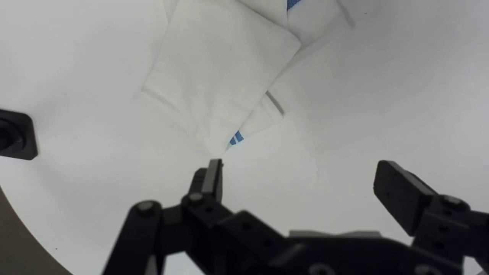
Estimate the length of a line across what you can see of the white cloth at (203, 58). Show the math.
Actual span ≈ 14.2 cm
Edge pixels: (166, 31), (260, 99)
Span in the image = √((260 − 166)² + (99 − 31)²) = 116 px
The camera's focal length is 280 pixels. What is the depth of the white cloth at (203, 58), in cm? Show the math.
Distance = focal length × actual span / span in the image = 280 × 14.2 / 116 = 34.3 cm
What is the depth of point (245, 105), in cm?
38.3
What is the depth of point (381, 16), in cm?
33.4
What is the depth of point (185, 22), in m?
0.32
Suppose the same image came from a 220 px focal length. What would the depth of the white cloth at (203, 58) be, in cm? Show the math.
Distance = focal length × actual span / span in the image = 220 × 14.2 / 116 = 26.9 cm
